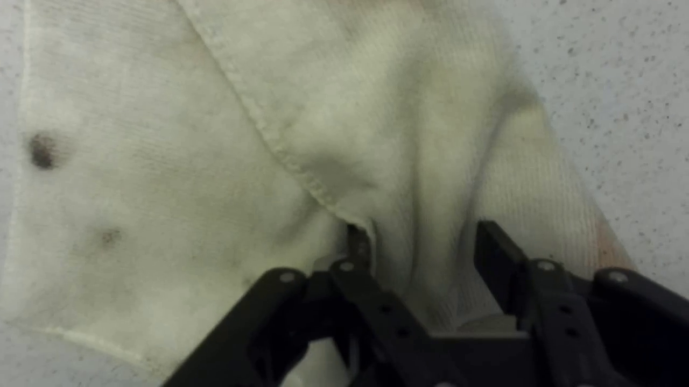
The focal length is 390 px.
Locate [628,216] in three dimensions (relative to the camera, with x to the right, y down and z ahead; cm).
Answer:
(12.6, 1.0, 17.7)

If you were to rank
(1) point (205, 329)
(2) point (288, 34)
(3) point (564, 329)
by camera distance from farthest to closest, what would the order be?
(1) point (205, 329), (2) point (288, 34), (3) point (564, 329)

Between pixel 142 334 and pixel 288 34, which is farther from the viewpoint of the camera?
pixel 142 334

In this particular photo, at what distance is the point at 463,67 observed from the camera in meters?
0.146

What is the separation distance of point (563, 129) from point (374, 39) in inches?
3.45

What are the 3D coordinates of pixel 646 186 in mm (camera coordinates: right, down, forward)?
(132, -4, 174)

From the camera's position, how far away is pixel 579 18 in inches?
6.00

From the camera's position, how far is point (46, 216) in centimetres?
16.2

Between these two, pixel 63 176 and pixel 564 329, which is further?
pixel 63 176

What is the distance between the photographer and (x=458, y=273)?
16.5 centimetres

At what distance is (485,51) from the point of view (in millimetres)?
145

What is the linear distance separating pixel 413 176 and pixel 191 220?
0.093 metres

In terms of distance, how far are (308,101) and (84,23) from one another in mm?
85

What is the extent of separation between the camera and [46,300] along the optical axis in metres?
0.172

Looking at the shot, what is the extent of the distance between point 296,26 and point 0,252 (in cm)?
15.7

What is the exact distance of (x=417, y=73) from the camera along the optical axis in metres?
0.149

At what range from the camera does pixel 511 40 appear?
15.1cm

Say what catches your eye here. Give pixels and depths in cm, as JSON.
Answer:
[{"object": "dark stain", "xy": [43, 150], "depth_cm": 15.4}]
